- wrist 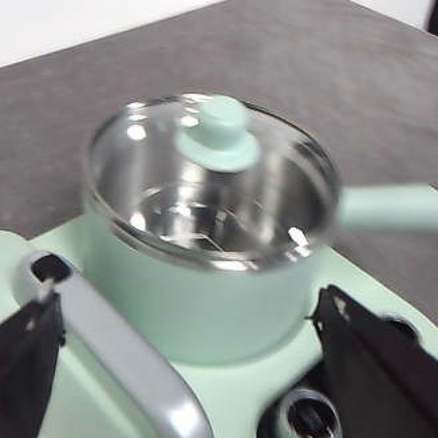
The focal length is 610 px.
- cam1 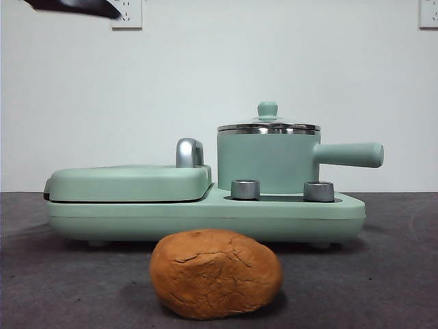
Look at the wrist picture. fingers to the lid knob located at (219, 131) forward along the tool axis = 22.4 cm
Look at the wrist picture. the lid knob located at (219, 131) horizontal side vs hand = right
